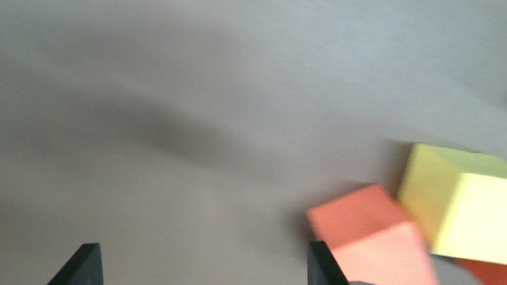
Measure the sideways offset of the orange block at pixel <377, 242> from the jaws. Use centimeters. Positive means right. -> +11
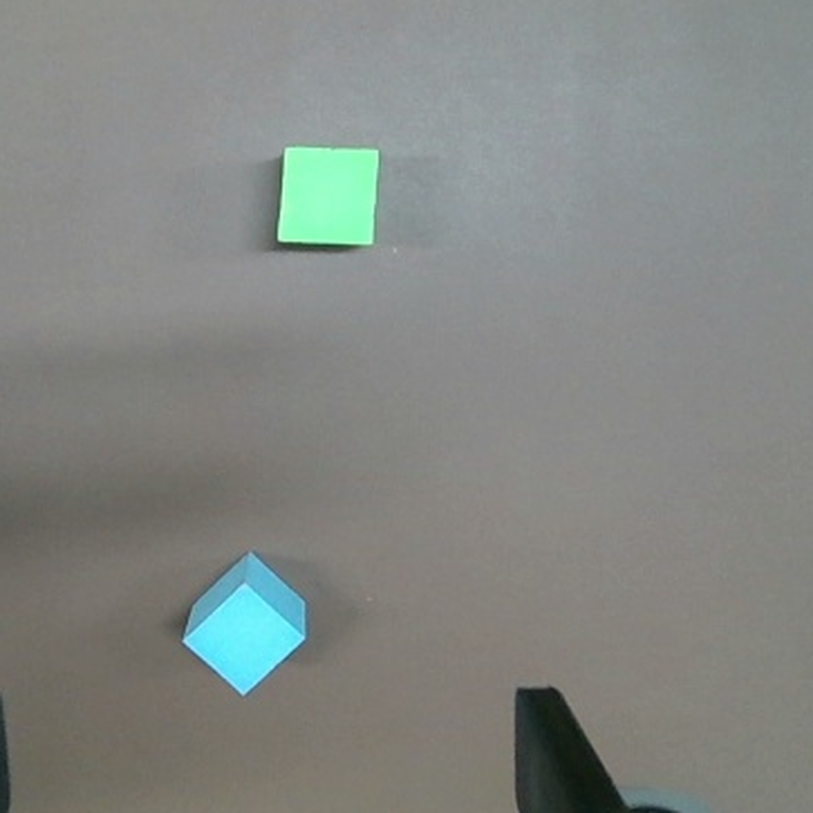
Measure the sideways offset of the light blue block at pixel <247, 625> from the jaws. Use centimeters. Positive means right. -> -4
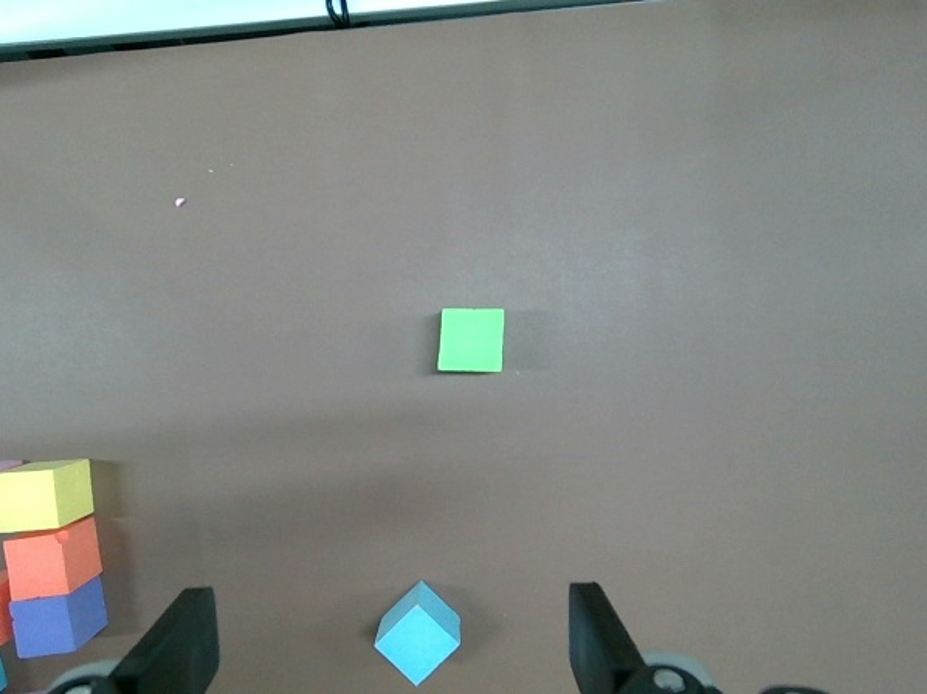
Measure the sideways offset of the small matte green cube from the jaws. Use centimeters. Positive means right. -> +5
